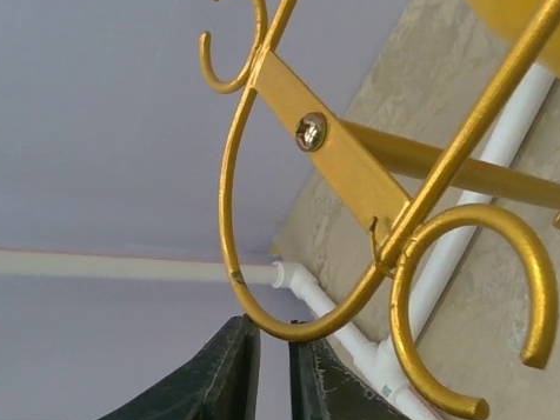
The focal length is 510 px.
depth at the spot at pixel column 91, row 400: 456 millimetres
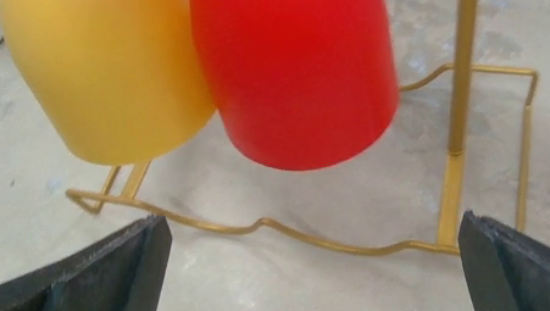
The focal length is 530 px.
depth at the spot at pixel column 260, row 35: 175 millimetres
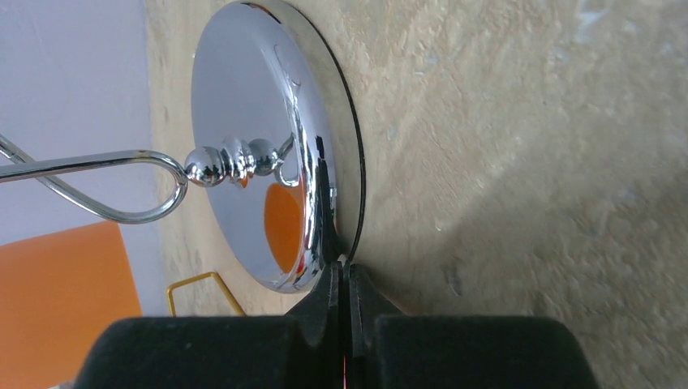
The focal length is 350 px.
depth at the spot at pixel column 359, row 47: 123 millimetres
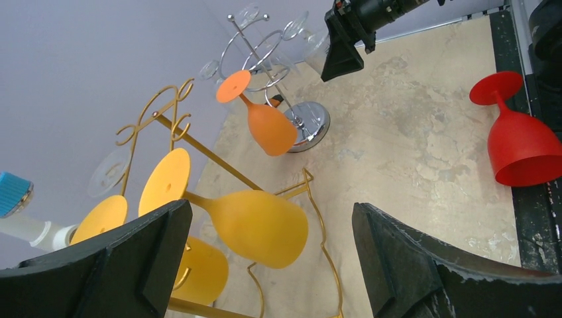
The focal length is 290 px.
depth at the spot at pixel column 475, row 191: 445 millimetres
